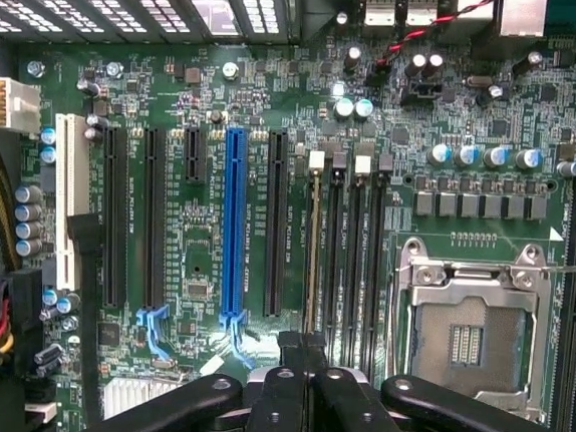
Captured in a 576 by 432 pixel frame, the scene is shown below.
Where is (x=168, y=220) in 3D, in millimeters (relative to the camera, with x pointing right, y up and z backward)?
(-60, -2, -197)

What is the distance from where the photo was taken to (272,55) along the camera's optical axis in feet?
0.621

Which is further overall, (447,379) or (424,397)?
(447,379)

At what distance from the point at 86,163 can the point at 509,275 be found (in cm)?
21.3

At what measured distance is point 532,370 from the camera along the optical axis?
19.1cm

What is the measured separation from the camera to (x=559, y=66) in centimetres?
18.3

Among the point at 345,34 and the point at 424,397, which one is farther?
the point at 345,34

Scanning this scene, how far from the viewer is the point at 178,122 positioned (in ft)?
0.635

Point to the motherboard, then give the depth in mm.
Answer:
(209,252), 197 mm

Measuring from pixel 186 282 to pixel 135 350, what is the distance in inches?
1.82

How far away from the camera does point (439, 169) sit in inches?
7.44

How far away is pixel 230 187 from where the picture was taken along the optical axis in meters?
0.185

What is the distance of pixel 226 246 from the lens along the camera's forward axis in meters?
0.188

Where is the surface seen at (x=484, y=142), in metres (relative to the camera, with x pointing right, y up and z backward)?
(0.092, 0.034, -0.187)

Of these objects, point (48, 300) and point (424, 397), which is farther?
point (48, 300)

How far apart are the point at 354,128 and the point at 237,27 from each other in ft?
0.230

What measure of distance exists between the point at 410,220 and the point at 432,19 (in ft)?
0.292

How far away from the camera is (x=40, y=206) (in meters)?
0.200
